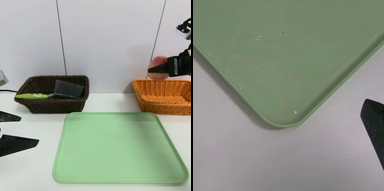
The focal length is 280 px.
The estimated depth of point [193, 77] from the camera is 289 mm.
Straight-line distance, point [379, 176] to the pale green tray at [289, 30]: 191 mm.
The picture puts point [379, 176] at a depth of 317 mm.
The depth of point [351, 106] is 327 mm.
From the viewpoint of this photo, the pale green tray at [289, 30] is 327 mm away.
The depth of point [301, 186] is 293 mm.
